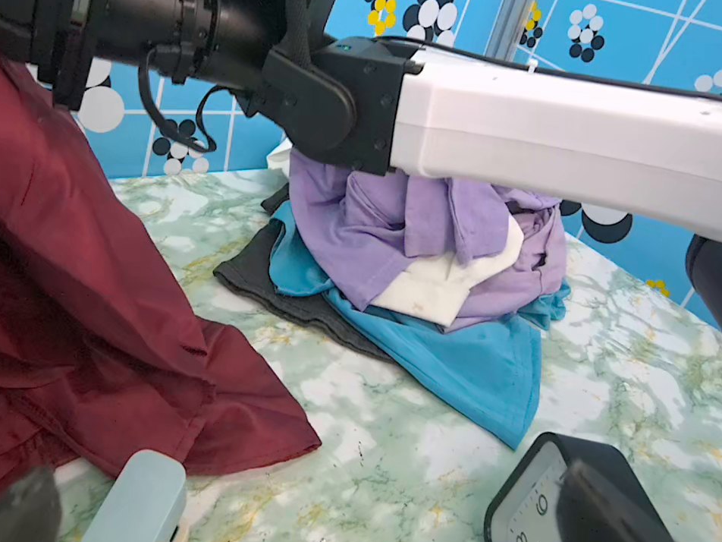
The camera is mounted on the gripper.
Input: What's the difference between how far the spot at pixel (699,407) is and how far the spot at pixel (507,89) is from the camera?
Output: 324 millimeters
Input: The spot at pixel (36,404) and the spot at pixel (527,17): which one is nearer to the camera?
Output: the spot at pixel (36,404)
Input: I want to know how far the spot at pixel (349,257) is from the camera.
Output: 525 millimeters
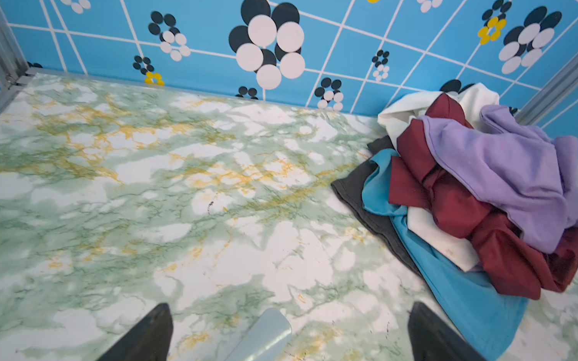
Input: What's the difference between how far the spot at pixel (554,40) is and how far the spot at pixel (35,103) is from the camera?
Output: 160 millimeters
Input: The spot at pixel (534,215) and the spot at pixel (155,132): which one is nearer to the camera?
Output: the spot at pixel (534,215)
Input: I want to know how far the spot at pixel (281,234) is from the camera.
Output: 385 millimeters
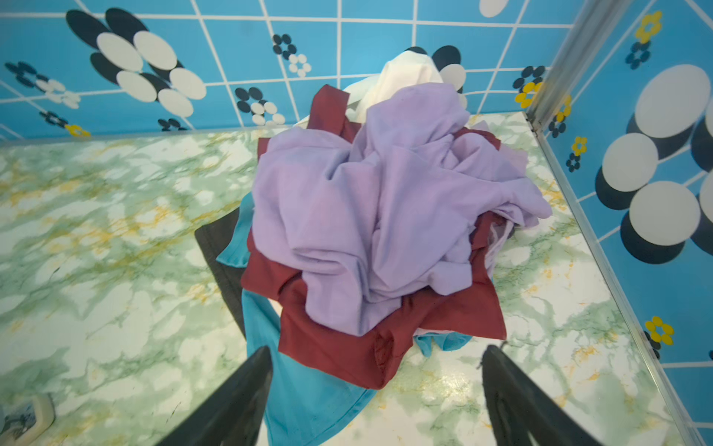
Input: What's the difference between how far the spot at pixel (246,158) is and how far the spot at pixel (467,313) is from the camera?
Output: 215 millimeters
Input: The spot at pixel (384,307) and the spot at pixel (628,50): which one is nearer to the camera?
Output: the spot at pixel (384,307)
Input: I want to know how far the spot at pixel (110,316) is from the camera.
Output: 331 millimeters
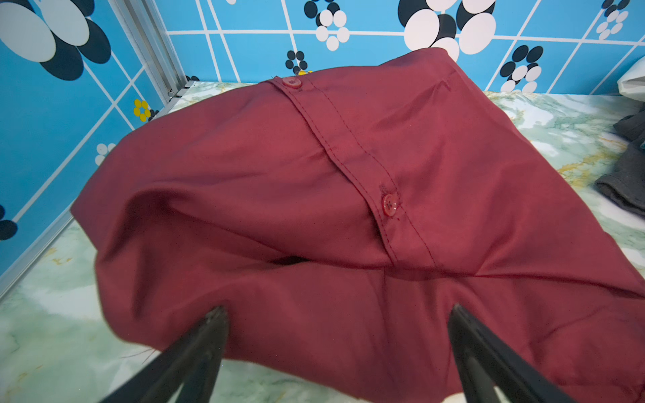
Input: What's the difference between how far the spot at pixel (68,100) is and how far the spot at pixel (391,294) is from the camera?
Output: 122 millimeters
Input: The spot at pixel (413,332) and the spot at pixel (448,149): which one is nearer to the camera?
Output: the spot at pixel (413,332)
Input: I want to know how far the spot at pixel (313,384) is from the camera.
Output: 137 millimeters
